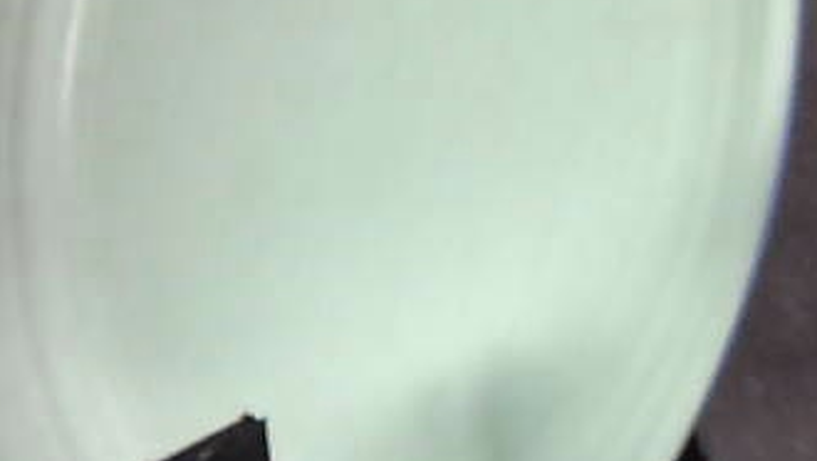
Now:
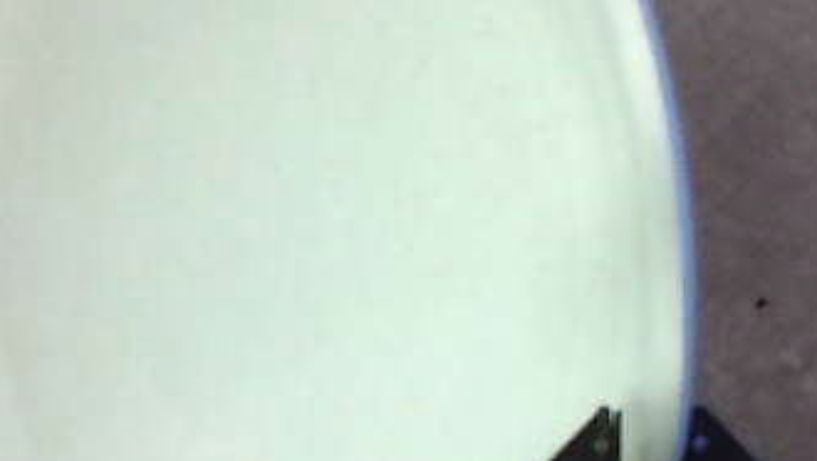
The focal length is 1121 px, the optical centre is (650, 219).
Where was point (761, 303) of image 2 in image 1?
out of view
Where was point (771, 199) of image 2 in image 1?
out of view
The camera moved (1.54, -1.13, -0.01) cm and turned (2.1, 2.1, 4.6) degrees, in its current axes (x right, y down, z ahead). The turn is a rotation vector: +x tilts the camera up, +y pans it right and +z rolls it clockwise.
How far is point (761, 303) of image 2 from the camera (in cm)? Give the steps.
Same point in image 1: out of view, so can't triangulate
Depth ~ 37.3 cm
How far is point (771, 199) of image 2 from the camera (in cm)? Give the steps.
Same point in image 1: out of view, so can't triangulate
Depth ~ 36.4 cm
